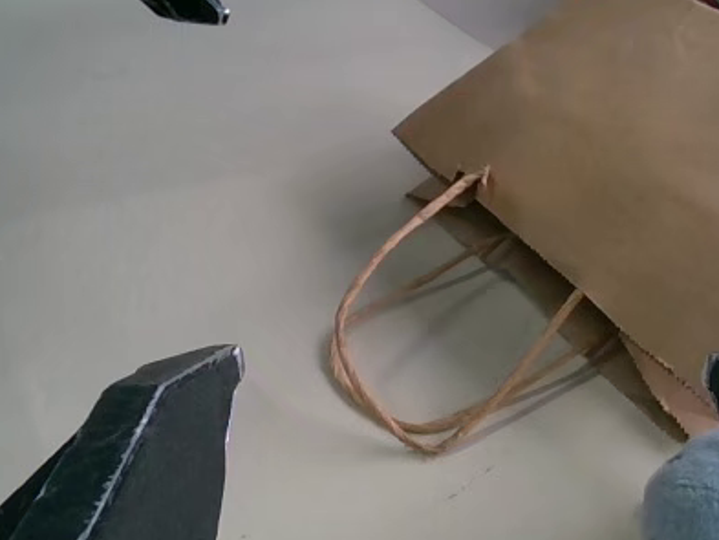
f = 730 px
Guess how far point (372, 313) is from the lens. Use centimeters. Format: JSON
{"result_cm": 32.1}
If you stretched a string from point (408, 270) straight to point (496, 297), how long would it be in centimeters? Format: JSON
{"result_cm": 4.4}
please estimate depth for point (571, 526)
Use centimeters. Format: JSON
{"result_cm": 24.2}
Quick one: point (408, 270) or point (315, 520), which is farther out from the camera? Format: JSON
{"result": "point (408, 270)"}
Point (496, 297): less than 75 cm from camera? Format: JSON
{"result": true}
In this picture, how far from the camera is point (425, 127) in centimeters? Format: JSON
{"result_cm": 35.8}
